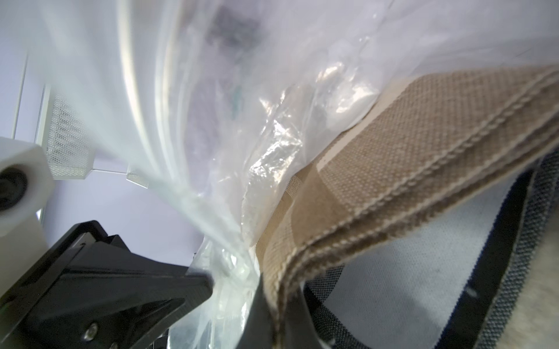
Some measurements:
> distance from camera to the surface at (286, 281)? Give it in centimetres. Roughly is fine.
7 cm.
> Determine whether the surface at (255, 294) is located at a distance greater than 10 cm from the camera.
No.
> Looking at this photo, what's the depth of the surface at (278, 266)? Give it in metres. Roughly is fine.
0.08 m.
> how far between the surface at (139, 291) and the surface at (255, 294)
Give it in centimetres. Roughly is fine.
8 cm.
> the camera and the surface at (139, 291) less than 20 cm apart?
Yes.
